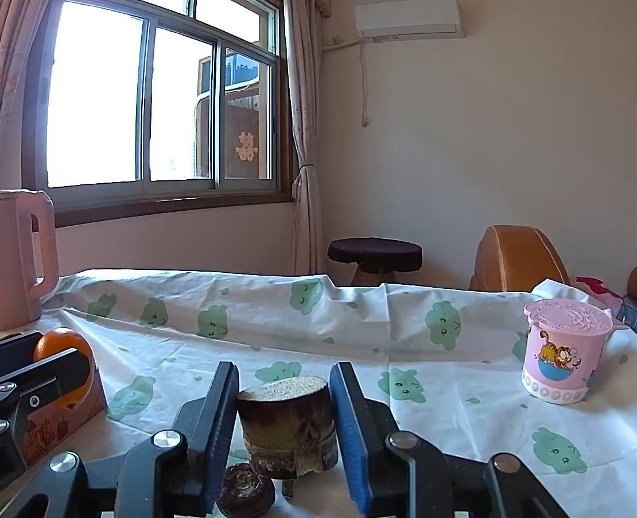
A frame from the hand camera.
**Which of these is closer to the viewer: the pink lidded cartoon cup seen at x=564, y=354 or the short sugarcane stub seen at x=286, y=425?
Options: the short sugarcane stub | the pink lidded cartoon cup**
the short sugarcane stub

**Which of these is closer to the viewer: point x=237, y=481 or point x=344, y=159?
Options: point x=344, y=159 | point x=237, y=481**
point x=237, y=481

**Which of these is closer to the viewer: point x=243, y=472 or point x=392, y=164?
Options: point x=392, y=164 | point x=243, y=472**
point x=243, y=472

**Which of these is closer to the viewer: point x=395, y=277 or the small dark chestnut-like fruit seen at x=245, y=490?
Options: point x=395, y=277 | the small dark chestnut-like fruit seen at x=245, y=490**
the small dark chestnut-like fruit seen at x=245, y=490

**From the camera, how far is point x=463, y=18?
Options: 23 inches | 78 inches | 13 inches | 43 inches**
78 inches

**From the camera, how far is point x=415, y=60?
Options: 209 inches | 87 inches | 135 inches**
87 inches

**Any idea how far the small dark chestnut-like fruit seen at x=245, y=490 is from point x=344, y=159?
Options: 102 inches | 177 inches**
102 inches

